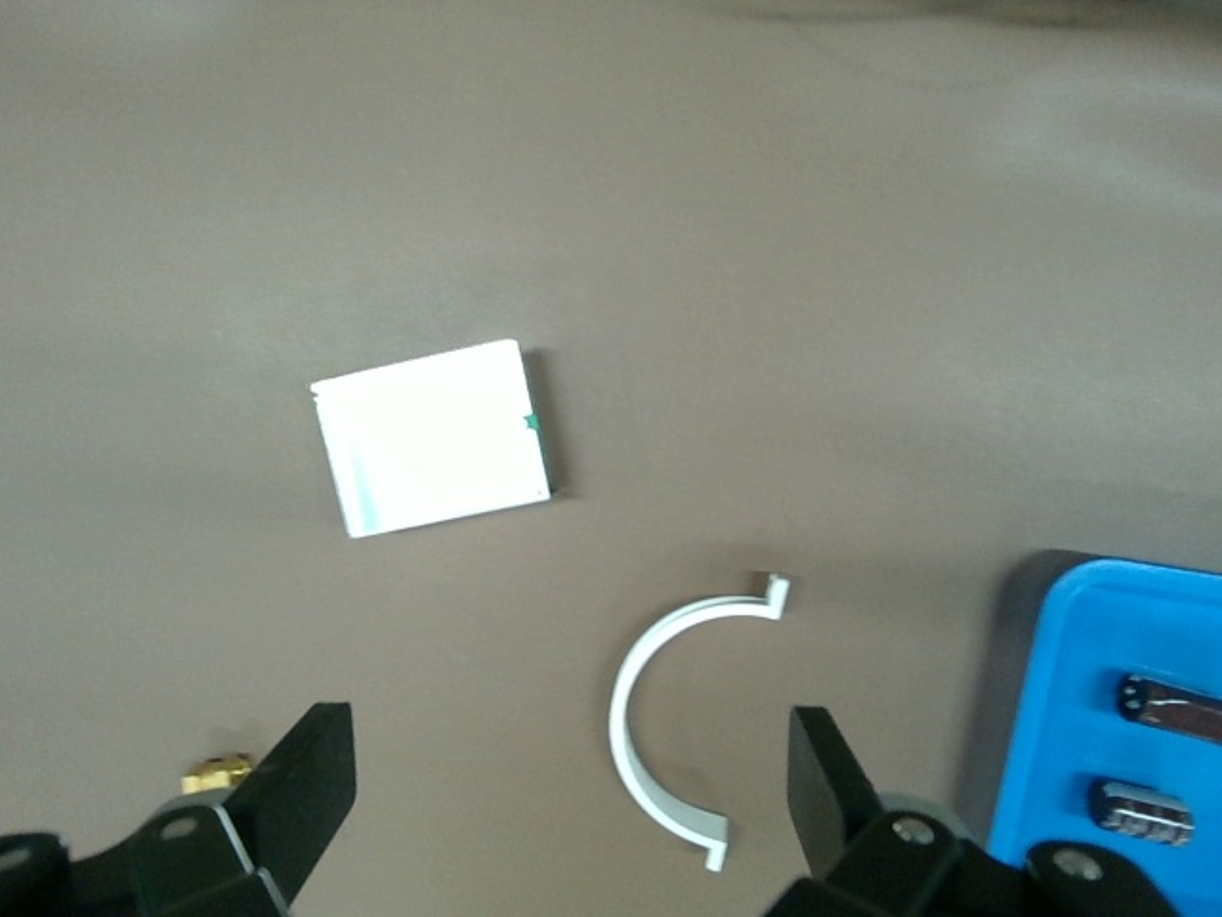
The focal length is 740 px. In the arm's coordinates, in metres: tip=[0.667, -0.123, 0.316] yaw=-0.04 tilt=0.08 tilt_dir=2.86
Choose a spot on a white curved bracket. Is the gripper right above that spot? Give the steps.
White curved bracket: at (621, 719)
Where the gripper would land: (640, 527)
Offset right in the picture ≈ -0.014 m
Offset up in the picture ≈ -0.122 m
Picture right, in the arm's axes = (cos(yaw), sin(yaw)) = (cos(-0.04), sin(-0.04)) = (0.999, -0.040)
Picture up, in the arm's axes = (-sin(yaw), cos(yaw)) = (0.040, 0.999)
Move = offset right × picture right + offset up × picture up = -0.014 × (0.999, -0.040) + (-0.122) × (0.040, 0.999) = (-0.019, -0.121) m
Target = tip + move = (0.667, -0.123) + (-0.019, -0.121) = (0.648, -0.244) m
Length of the move = √((-0.019)² + (-0.121)²) = 0.122 m
Lined up (within 0.02 m)? 0.122 ≥ 0.02, so no
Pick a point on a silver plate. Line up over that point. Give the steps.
Silver plate: at (436, 438)
Where the gripper would land: (640, 527)
Offset right in the picture ≈ -0.122 m
Offset up in the picture ≈ 0.061 m
Picture right, in the arm's axes = (cos(yaw), sin(yaw)) = (cos(-0.04), sin(-0.04)) = (0.999, -0.040)
Picture up, in the arm's axes = (-sin(yaw), cos(yaw)) = (0.040, 0.999)
Move = offset right × picture right + offset up × picture up = -0.122 × (0.999, -0.040) + 0.061 × (0.040, 0.999) = (-0.119, 0.066) m
Target = tip + move = (0.667, -0.123) + (-0.119, 0.066) = (0.548, -0.057) m
Length of the move = √((-0.119)² + 0.066²) = 0.136 m
Lined up to begin with (within 0.02 m)? 0.136 ≥ 0.02, so no
